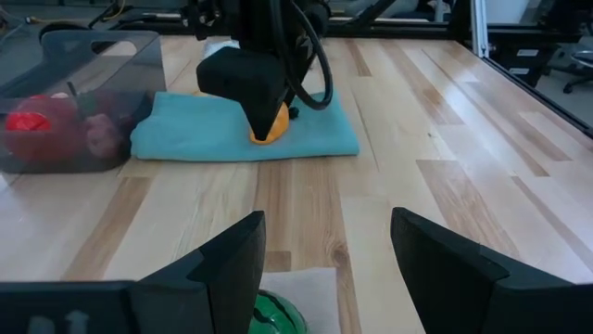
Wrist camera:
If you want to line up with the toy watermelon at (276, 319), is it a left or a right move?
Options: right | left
left
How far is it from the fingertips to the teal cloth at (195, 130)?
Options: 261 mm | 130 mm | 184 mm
261 mm
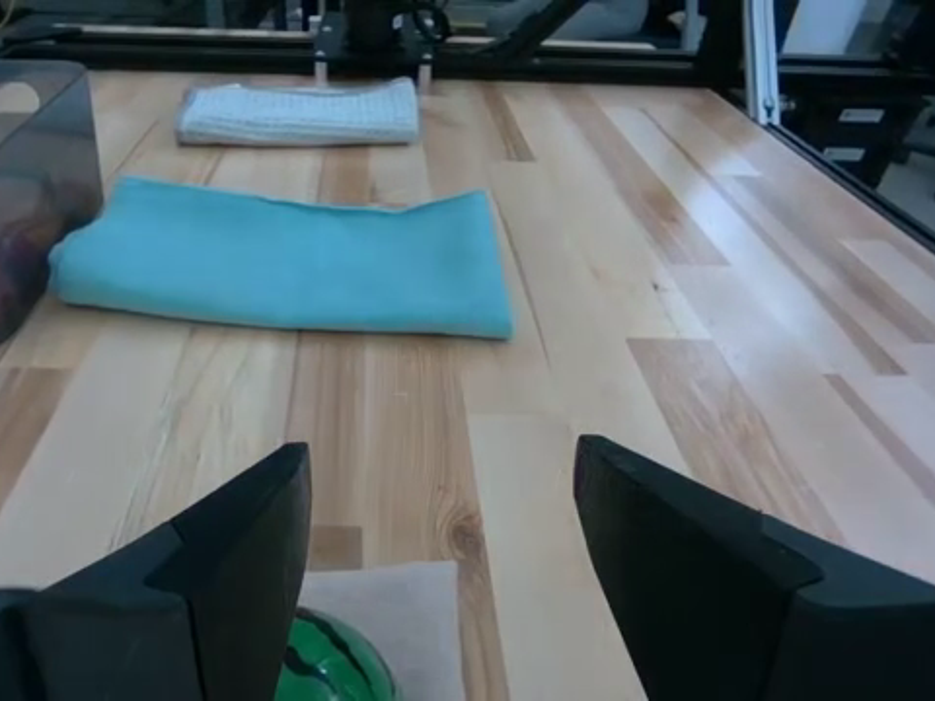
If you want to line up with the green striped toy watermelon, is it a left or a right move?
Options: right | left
left
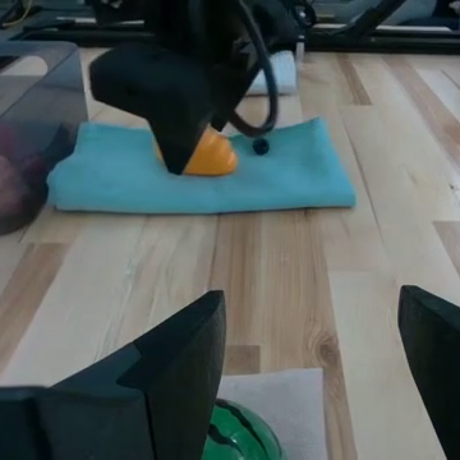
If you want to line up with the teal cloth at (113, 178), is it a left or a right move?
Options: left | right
left
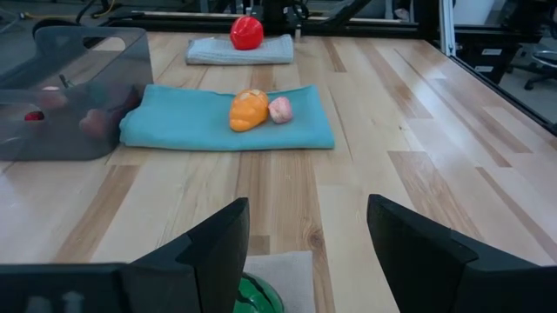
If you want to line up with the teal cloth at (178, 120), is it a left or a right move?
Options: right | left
left
